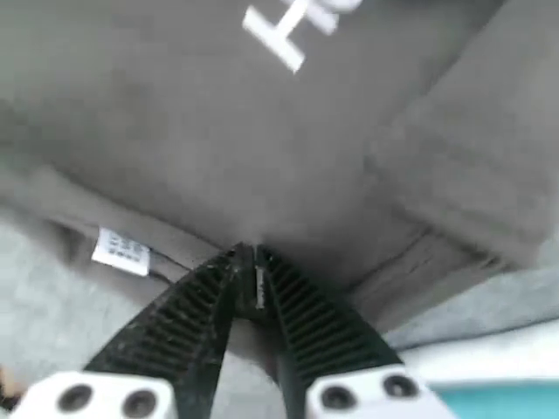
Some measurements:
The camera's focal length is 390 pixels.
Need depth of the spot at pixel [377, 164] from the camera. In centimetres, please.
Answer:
roughly 12.8 centimetres
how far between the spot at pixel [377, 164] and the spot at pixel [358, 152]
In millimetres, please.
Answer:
roughly 8 millimetres
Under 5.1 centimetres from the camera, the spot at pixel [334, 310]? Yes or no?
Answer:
no
